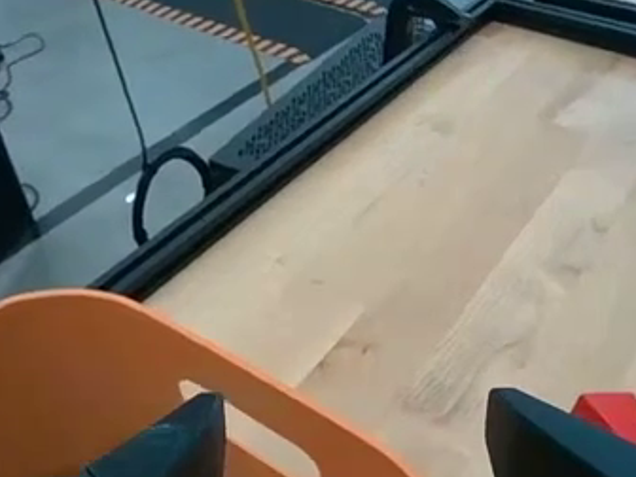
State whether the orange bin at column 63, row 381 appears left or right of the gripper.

Should be left.

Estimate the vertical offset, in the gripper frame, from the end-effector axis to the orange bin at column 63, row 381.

You'd move 4.4 cm down.

